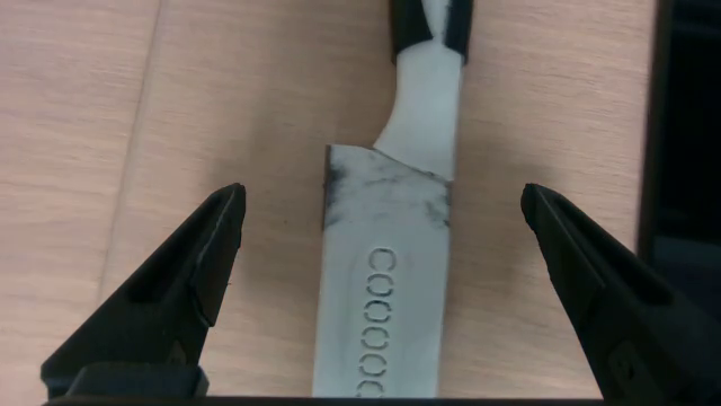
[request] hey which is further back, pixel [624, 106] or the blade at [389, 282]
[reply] Pixel [624, 106].
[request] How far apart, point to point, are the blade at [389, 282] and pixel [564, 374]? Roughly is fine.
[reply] 8 cm.
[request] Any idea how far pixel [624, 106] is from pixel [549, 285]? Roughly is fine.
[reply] 8 cm.
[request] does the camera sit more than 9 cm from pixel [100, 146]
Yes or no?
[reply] Yes.
